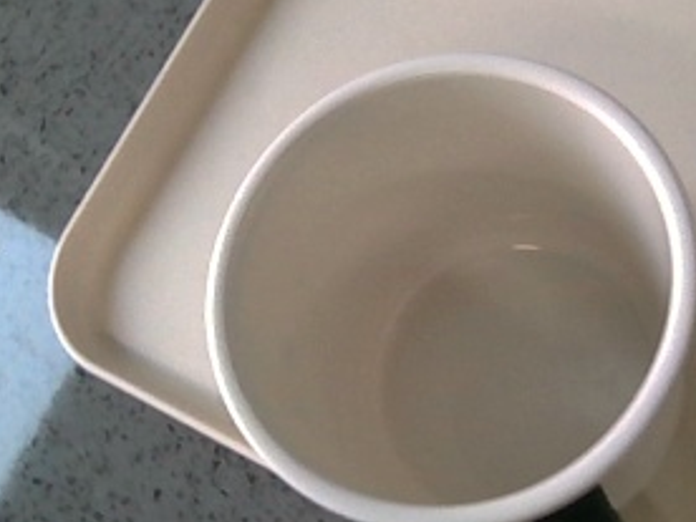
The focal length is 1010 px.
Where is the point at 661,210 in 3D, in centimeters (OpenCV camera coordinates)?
(5.7, -0.9, 17.8)

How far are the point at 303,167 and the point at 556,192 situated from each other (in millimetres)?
66

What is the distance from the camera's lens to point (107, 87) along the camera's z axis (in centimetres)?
35.2

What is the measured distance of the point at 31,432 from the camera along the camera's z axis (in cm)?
31.4

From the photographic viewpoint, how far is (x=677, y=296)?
6.74 inches

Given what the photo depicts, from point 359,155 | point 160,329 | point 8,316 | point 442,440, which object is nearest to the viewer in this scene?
point 359,155

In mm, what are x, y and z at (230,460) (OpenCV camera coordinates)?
(-33, 57, 289)

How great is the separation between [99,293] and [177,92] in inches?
2.66

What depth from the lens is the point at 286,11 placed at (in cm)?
33.5

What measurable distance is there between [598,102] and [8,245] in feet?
0.718

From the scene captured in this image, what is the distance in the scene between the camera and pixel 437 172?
0.235 meters

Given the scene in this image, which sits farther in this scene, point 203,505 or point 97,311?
point 97,311

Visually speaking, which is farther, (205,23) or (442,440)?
(205,23)

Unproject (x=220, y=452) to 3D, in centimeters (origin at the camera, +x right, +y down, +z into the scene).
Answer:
(-3.6, 5.5, 29.1)

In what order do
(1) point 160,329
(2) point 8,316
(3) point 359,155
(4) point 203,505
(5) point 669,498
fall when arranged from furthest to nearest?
1. (2) point 8,316
2. (1) point 160,329
3. (4) point 203,505
4. (5) point 669,498
5. (3) point 359,155

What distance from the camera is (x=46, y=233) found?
1.112 feet

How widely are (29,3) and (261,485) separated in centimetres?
19.7

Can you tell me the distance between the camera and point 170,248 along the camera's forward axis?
31.7 cm

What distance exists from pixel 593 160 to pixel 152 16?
199 mm

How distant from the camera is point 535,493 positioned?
16.9 centimetres

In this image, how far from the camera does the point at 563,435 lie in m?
0.255

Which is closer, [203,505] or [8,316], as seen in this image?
[203,505]

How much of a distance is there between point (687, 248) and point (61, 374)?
0.684 ft
